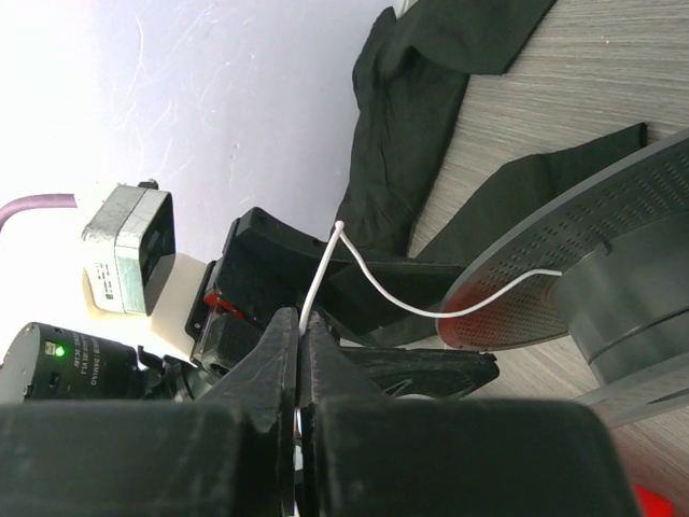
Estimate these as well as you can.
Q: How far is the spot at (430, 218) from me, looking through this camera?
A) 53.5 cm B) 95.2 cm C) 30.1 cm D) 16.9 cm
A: A
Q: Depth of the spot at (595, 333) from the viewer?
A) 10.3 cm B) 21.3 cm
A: B
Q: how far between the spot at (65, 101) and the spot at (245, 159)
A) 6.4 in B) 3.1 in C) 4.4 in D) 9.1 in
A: D
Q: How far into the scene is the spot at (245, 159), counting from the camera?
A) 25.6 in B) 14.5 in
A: A
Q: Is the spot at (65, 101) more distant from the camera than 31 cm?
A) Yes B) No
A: A
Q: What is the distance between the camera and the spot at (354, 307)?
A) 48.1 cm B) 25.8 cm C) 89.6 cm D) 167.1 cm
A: B
